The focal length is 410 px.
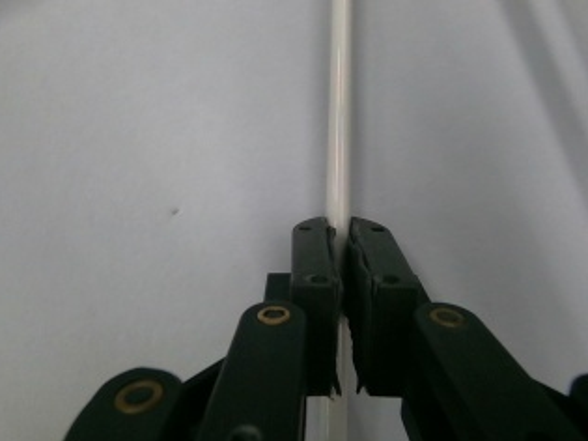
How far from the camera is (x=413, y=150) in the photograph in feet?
0.369

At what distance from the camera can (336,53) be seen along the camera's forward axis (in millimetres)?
112

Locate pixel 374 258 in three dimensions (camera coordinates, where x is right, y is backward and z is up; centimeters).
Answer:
(1.6, -7.9, -0.7)

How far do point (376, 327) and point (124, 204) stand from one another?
0.241 feet

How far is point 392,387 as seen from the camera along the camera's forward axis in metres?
0.073

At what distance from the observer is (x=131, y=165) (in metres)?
0.108

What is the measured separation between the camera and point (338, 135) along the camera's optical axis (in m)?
0.111

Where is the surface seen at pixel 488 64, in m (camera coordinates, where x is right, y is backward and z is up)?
(0.055, -0.114, 0.044)

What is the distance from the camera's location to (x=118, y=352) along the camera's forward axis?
10.6 cm

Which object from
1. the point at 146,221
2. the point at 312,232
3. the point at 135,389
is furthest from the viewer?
the point at 146,221

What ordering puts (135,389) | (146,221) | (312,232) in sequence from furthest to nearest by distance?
(146,221) → (312,232) → (135,389)

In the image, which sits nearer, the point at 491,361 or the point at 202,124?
the point at 491,361

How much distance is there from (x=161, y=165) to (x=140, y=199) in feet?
0.034

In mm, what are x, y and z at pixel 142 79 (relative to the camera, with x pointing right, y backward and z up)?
(-41, -109, 38)

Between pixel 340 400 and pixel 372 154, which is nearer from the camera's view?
pixel 340 400

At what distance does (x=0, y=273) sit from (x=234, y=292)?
61 millimetres

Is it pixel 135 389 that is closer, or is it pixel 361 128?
pixel 135 389

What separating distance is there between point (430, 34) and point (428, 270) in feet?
0.217

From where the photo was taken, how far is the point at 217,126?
11.0cm

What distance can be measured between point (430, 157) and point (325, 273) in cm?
5.7

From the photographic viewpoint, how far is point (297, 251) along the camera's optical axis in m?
0.082

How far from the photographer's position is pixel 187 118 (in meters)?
0.109
